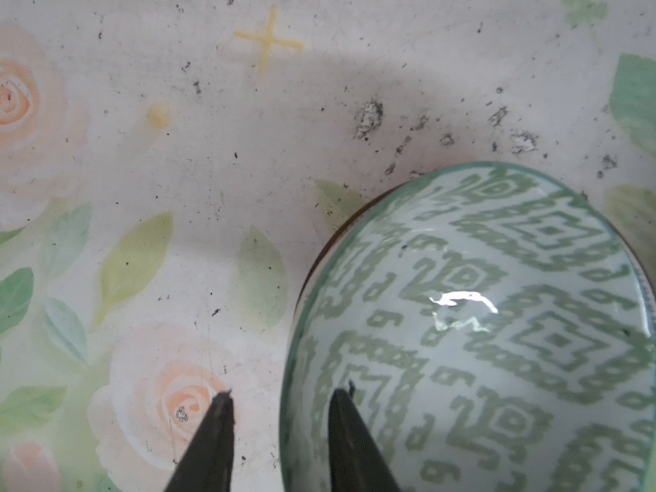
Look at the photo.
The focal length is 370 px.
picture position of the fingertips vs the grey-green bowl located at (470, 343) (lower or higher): lower
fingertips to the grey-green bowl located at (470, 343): 3 inches
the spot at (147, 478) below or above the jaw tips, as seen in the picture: below
